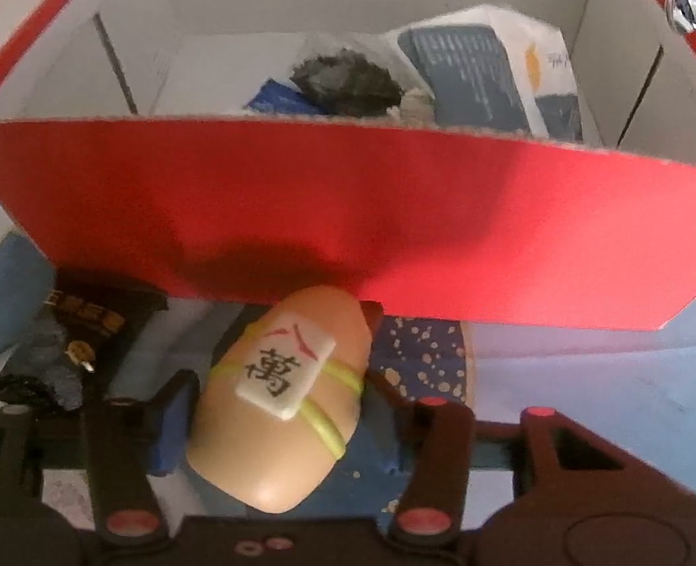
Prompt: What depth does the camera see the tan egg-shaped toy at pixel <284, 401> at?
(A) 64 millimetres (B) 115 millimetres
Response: B

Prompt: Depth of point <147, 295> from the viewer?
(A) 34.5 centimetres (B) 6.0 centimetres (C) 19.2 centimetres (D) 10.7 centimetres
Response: C

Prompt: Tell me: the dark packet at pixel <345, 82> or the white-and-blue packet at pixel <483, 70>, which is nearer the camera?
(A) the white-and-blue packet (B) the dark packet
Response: A

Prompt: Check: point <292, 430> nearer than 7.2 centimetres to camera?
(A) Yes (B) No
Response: B

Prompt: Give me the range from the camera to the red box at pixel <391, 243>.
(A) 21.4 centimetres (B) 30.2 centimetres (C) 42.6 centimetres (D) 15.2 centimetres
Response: D

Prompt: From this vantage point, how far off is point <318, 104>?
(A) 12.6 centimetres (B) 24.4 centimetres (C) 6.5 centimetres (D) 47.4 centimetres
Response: B

